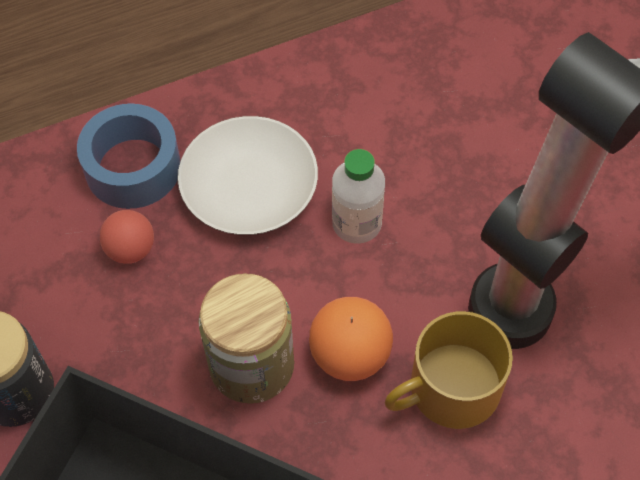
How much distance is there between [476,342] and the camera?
3.706ft

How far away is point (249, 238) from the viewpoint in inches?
47.87

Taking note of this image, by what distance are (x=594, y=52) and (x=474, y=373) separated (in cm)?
39.3

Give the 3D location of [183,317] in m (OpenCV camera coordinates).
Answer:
(-0.142, 0.081, 1.170)

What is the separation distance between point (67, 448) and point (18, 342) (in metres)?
0.121

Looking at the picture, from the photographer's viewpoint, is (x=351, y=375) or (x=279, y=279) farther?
(x=279, y=279)

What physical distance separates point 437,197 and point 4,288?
0.476 metres

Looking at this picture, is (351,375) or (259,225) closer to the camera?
(351,375)

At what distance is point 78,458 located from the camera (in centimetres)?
109.4

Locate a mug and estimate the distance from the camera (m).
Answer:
(458, 370), 1.135 m

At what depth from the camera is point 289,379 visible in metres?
1.126

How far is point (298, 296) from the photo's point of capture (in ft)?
3.875

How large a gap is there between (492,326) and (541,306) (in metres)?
0.080

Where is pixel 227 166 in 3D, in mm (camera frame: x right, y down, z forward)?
(-103, -82, 1257)

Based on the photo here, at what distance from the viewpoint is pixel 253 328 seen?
3.357 feet

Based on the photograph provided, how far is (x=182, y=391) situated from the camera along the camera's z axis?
1.130 meters

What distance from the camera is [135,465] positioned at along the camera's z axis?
109.0cm

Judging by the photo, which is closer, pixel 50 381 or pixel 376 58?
pixel 50 381
